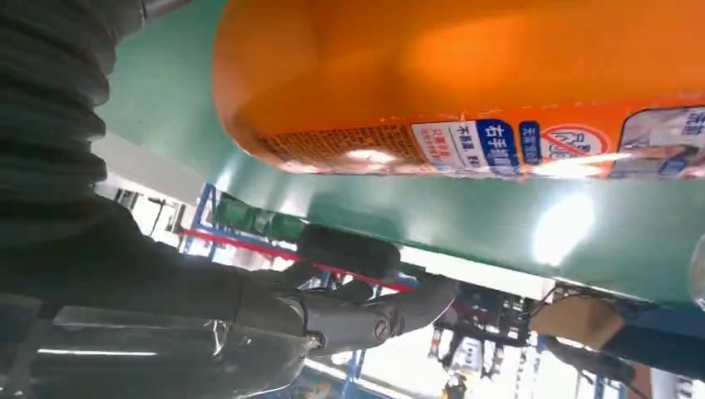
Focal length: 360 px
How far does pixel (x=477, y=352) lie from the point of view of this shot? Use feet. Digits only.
10.4
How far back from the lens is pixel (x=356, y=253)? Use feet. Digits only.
3.1
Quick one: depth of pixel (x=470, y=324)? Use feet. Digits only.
5.3
